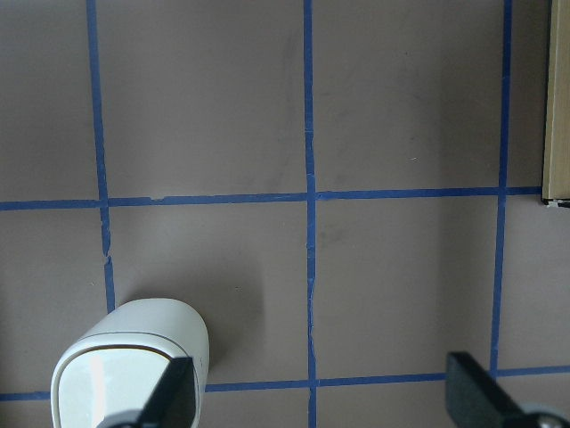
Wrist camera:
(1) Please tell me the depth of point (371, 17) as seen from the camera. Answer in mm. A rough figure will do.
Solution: approximately 473 mm
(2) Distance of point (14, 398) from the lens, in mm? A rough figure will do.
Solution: approximately 511 mm
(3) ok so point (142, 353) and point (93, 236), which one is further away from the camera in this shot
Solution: point (93, 236)
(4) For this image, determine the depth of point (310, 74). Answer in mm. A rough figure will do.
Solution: approximately 478 mm
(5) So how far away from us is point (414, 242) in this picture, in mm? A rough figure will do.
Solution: approximately 512 mm
